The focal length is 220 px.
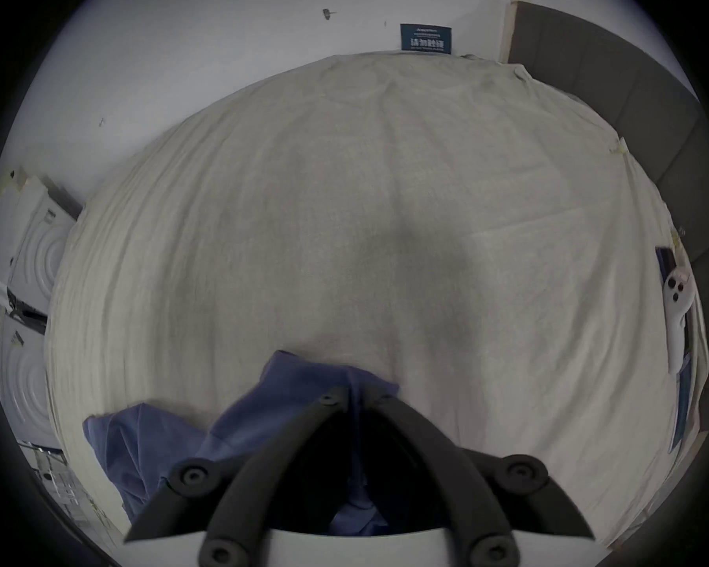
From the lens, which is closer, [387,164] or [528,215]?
[528,215]

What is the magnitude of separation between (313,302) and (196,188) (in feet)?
0.783

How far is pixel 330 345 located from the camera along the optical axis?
0.136m

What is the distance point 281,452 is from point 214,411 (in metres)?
0.119

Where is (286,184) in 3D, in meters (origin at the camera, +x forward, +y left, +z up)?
(0.196, 0.065, 0.095)

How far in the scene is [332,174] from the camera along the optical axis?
191 millimetres

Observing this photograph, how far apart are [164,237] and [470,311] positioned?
321 mm

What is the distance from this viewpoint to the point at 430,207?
163mm

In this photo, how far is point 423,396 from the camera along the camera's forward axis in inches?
4.63

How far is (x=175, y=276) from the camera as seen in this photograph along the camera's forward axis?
6.93 inches

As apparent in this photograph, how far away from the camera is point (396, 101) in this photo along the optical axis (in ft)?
0.795

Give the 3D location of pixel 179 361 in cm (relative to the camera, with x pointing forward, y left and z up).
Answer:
(14.4, 14.9, -6.5)

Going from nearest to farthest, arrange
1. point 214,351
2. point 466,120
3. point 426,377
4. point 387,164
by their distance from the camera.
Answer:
point 426,377, point 214,351, point 387,164, point 466,120

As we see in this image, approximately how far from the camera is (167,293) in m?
0.170

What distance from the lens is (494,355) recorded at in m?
0.118

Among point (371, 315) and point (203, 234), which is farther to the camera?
point (203, 234)

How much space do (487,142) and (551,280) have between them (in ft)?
0.547

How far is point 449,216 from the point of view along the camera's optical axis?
6.20 inches

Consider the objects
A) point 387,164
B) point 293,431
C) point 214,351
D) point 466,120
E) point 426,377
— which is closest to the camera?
point 293,431

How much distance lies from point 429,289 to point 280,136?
0.261 m

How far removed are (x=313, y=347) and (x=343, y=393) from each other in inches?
1.94

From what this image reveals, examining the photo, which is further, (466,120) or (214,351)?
(466,120)

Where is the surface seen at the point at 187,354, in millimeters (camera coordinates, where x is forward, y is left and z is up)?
(145, 139, -58)
